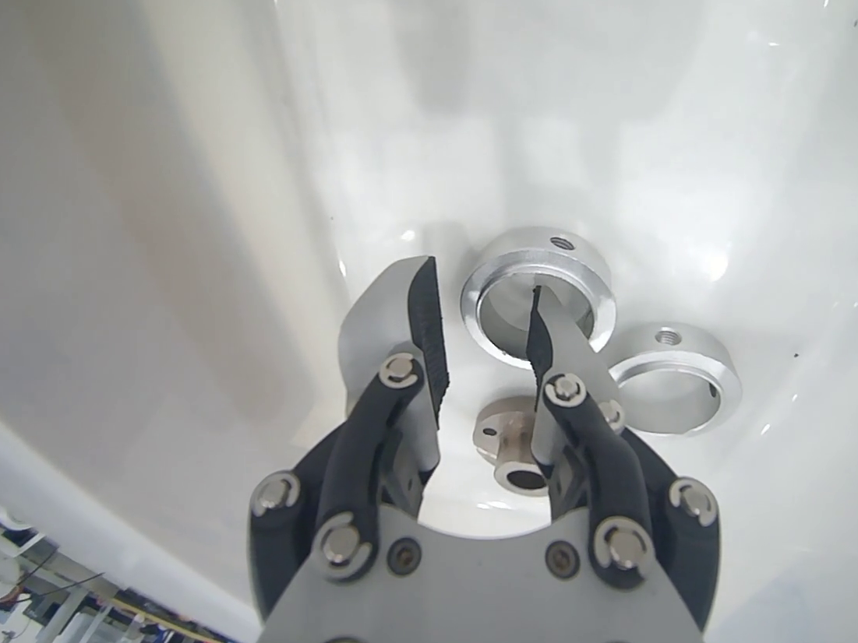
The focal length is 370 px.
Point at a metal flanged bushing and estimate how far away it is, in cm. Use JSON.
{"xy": [521, 259], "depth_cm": 11.2}
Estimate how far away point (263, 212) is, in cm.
13.1
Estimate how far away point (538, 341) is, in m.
0.110
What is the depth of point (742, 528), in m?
0.193
